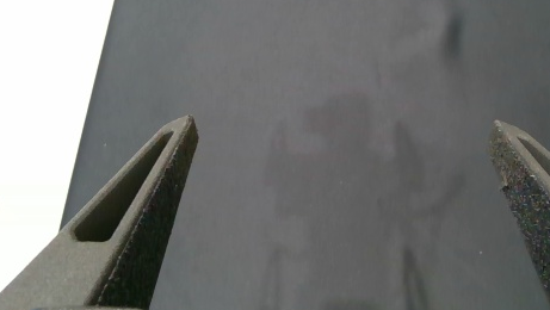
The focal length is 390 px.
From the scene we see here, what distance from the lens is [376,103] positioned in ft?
1.13

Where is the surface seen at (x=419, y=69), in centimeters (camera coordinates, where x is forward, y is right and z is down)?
(34.7, 13.5, -7.9)

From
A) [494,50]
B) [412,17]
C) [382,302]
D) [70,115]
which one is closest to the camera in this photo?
[382,302]

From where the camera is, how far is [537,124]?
0.31 m

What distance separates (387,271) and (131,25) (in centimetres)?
35.0

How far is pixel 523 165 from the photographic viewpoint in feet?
0.32

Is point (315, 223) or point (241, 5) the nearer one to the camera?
point (315, 223)

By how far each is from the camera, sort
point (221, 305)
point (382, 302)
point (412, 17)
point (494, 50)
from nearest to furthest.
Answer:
point (382, 302) → point (221, 305) → point (494, 50) → point (412, 17)

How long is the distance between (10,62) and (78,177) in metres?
0.17

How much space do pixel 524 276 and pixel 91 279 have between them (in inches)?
12.18

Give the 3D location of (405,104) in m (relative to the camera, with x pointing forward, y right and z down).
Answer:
(0.338, 0.117, -0.046)

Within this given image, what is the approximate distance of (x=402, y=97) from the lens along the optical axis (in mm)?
341

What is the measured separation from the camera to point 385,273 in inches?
11.70

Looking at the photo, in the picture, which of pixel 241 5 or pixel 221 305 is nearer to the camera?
pixel 221 305

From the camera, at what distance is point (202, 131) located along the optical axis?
364 millimetres

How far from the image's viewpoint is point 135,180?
0.10 meters

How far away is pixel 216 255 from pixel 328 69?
0.20 meters

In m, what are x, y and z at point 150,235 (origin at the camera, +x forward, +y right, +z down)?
(0.091, -0.028, 0.018)

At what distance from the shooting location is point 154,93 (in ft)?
1.26

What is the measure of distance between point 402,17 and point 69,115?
340 millimetres

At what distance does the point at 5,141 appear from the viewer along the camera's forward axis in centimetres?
39.7

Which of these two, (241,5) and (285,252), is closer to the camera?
(285,252)

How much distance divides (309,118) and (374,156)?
0.07 m
